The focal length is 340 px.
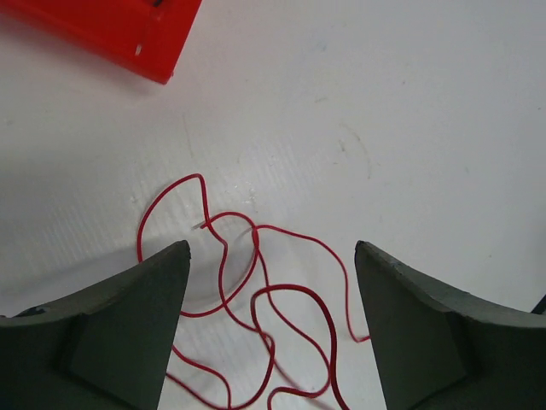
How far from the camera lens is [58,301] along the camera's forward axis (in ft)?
0.27

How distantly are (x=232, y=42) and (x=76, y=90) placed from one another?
0.294 ft

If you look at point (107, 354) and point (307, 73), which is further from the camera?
point (307, 73)

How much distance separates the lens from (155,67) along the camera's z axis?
144mm

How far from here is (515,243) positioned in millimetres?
329

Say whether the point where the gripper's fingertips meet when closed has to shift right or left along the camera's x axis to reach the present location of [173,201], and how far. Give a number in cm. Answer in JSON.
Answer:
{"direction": "left", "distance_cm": 5.2}

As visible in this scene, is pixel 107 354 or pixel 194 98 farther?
pixel 194 98

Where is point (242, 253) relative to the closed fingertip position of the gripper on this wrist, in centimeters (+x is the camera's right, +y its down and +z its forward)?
(-1.7, 0.8, 4.4)

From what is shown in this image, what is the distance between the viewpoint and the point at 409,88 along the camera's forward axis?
0.27 m

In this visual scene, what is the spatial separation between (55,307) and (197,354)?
116 mm

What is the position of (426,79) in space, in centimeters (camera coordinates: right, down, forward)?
(12.6, -10.8, 27.6)

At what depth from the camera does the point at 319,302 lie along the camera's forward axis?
217 millimetres

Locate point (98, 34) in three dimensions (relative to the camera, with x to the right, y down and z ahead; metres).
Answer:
(-0.071, -0.070, 0.132)

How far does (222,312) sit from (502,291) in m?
0.28

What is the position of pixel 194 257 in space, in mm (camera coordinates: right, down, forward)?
(-44, 25, 180)

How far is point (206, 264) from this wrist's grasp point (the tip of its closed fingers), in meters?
0.05

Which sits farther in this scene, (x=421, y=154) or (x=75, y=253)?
(x=421, y=154)

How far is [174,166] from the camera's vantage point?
0.18m

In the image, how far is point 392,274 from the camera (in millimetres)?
104

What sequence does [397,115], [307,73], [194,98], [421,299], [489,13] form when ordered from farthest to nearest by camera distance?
[489,13] > [397,115] > [307,73] > [194,98] > [421,299]

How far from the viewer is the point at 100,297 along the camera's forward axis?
8.4 cm

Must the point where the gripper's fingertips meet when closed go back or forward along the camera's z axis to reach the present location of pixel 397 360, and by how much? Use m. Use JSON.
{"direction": "back", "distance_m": 0.048}

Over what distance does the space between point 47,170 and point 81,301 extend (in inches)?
3.84

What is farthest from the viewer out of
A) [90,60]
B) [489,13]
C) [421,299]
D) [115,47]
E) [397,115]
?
[489,13]

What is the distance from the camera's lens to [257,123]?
7.93 inches

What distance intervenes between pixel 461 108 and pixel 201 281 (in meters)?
0.27

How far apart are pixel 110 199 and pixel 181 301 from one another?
6.4 cm
